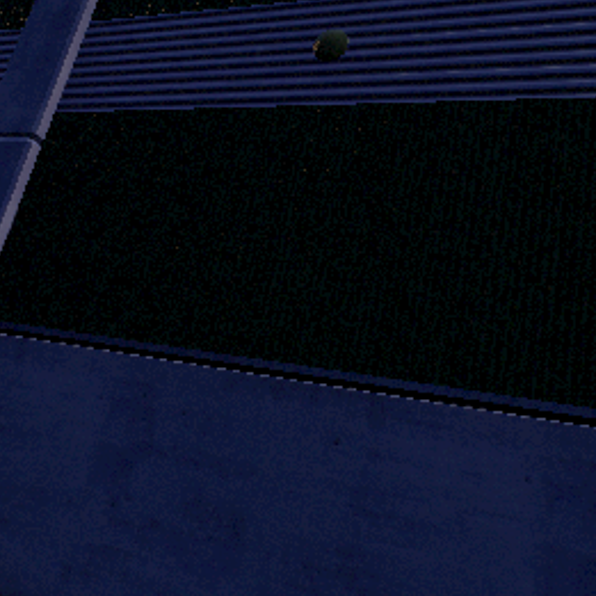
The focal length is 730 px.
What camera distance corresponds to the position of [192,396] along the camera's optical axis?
23.1 ft

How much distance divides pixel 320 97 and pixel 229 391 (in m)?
3.32

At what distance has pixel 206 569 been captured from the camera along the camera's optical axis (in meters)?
6.42

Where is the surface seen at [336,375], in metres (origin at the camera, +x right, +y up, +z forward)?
(0.29, -0.63, 6.41)

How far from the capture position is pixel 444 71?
750cm

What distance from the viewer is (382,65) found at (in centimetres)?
776

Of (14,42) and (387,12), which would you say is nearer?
(387,12)

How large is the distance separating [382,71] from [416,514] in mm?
4429

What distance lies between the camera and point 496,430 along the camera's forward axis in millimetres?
6127

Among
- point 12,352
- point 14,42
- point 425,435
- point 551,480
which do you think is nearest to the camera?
point 551,480

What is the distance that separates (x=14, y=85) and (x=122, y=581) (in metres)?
6.39

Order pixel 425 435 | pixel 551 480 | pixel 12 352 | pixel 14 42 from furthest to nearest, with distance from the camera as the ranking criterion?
pixel 14 42, pixel 12 352, pixel 425 435, pixel 551 480

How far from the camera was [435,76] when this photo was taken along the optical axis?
7.51 meters

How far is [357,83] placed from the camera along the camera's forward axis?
778 centimetres

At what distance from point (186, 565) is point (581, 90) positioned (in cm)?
558

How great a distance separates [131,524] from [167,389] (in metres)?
1.26

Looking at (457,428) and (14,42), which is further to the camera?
(14,42)

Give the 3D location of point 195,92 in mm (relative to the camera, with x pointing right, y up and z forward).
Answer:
(-1259, 2487, 8473)

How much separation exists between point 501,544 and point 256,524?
1.95 meters

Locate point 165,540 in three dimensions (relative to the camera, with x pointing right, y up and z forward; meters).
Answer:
(-1.22, -2.12, 6.62)

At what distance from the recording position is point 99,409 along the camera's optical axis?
287 inches

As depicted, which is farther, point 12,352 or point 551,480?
point 12,352

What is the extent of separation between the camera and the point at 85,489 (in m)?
7.03
